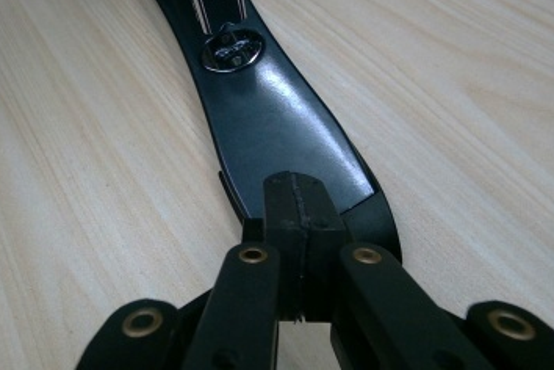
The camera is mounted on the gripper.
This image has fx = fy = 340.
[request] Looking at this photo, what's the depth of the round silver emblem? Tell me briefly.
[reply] Around 14.7 centimeters.
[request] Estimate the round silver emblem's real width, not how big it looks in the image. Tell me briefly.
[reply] The round silver emblem: about 2.5 centimeters.
